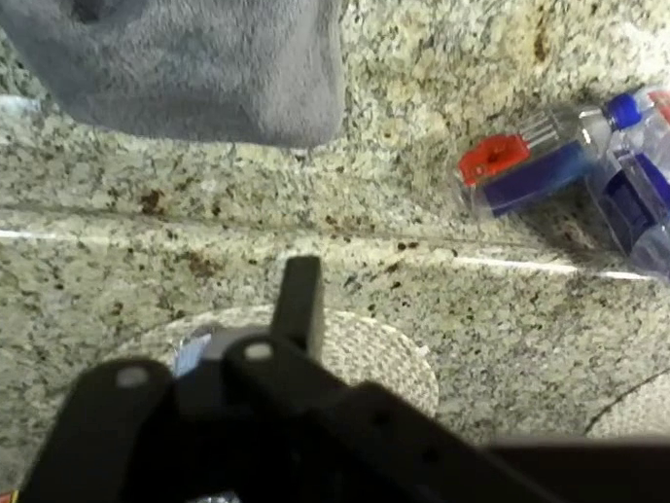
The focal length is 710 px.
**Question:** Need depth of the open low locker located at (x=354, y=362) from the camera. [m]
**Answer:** not found

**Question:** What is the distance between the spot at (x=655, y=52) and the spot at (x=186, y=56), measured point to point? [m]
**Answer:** 0.432 m

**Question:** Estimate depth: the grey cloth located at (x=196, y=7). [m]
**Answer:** 0.417 m

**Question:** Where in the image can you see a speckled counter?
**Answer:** (x=460, y=7)

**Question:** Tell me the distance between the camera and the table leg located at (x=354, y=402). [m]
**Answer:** not found

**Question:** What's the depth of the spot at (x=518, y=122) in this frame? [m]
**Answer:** 0.666 m

